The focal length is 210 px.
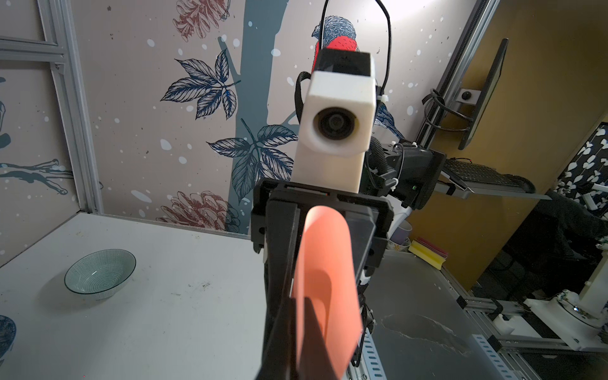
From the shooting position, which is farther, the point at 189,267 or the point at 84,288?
the point at 189,267

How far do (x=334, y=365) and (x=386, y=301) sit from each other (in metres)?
0.698

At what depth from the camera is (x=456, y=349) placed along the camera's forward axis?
1.869 ft

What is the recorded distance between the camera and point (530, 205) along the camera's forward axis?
980mm

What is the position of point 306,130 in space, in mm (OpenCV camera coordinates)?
(3, -26, 106)

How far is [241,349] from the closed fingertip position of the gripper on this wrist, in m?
0.459

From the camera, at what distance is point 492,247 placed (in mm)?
1069

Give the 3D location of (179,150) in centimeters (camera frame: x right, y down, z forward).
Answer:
(-37.7, -10.2, 66.4)

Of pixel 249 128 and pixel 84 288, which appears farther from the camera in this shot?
pixel 249 128

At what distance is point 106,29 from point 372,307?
97.7 cm

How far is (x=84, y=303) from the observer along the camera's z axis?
1.463 feet

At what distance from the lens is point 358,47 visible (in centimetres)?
59.2

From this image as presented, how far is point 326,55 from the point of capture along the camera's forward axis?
0.362ft

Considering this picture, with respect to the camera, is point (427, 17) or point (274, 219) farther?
point (427, 17)

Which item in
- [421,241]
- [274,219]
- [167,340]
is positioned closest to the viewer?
[274,219]

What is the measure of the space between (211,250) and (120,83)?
49.7 cm

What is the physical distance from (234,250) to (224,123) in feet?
1.211

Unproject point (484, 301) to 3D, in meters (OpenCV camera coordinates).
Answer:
(0.630, 0.371, 0.730)

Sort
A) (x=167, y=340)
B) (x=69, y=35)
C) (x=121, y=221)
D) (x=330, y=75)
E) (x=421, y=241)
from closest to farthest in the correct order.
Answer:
(x=330, y=75)
(x=167, y=340)
(x=69, y=35)
(x=121, y=221)
(x=421, y=241)

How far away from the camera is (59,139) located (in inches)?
23.52

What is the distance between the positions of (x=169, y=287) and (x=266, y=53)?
614mm

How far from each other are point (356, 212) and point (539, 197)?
0.967 meters

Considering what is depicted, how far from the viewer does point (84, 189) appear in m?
0.668

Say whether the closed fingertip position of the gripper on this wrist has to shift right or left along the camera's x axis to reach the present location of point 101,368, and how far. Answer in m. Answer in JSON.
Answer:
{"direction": "left", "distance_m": 0.345}

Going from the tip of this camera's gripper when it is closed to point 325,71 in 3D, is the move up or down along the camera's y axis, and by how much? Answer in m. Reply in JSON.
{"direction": "up", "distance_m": 0.102}

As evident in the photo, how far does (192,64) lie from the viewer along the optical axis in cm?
57.0

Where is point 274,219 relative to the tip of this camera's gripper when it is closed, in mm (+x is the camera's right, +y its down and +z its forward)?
(-16, -31, 36)
